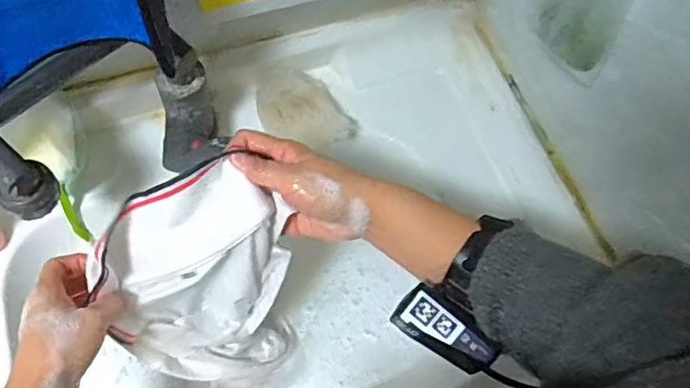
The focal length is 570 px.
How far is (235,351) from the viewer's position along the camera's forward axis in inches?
21.33

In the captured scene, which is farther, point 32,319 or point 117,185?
point 117,185

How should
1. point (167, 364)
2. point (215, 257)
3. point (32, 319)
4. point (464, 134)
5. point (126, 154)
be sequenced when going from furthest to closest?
point (464, 134) → point (126, 154) → point (167, 364) → point (215, 257) → point (32, 319)

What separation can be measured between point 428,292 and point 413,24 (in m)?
0.409

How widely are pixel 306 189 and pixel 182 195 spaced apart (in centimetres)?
9.7

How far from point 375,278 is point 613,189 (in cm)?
25.6

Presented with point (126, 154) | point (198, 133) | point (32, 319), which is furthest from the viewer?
point (126, 154)

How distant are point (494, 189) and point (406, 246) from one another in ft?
0.842

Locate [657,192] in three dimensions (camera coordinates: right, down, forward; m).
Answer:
(0.268, -0.001, 0.536)

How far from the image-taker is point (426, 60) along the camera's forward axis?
714 mm

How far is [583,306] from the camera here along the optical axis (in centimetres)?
36.8

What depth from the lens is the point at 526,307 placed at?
1.269 ft

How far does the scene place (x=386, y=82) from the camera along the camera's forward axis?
711 millimetres

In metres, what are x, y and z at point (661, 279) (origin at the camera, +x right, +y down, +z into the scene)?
(0.186, 0.052, 0.368)

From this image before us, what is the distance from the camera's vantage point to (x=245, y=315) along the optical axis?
0.538m

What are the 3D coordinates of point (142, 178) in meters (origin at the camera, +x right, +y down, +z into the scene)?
(-0.225, -0.017, 0.610)

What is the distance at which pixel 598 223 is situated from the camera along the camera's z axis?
62.2cm

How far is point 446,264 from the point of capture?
42.0cm

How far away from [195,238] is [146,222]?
4.0 centimetres

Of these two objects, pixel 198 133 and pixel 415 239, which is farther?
pixel 198 133

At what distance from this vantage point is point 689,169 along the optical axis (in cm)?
49.9

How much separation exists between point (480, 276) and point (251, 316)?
23.5 centimetres

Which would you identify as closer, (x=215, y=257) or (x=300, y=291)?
(x=215, y=257)
